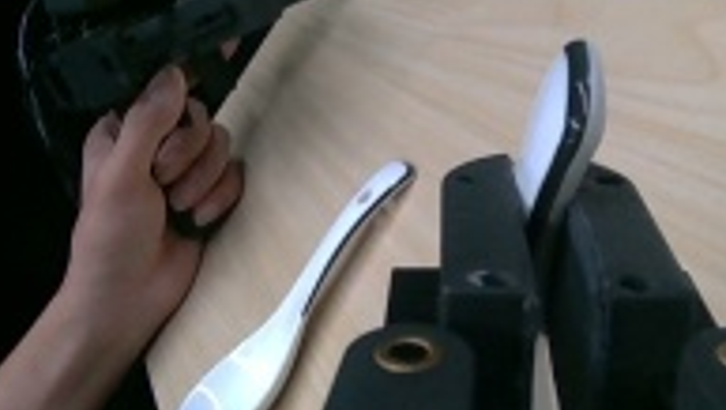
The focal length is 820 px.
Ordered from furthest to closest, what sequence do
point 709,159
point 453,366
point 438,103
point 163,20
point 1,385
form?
point 1,385
point 163,20
point 438,103
point 709,159
point 453,366

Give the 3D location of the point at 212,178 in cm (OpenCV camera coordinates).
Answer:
(-7.5, -1.4, 42.2)

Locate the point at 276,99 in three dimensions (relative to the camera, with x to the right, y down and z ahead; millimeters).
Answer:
(-47, -59, 458)

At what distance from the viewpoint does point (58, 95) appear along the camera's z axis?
398 mm

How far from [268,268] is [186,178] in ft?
0.25

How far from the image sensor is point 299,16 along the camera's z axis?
490mm

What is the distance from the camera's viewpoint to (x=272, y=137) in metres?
0.44

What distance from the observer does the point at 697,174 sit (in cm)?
20.7

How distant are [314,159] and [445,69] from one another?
0.285 ft

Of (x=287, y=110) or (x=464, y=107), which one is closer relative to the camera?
(x=464, y=107)

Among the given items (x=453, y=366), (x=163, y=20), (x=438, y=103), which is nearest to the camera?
(x=453, y=366)

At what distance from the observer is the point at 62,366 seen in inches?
15.94

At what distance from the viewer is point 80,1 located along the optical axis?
1.269 ft

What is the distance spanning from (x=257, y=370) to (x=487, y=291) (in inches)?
9.84

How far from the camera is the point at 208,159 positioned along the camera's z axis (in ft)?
1.38

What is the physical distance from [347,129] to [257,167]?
0.08m

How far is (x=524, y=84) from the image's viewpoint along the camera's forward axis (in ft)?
0.93

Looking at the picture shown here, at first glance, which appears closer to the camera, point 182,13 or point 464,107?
point 464,107

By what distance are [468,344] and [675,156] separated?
16.0 cm

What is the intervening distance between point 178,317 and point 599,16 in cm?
26.3

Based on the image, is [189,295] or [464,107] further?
[189,295]

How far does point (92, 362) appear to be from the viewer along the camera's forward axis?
1.343 feet

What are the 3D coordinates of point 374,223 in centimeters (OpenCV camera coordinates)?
(0.5, 0.7, 32.1)
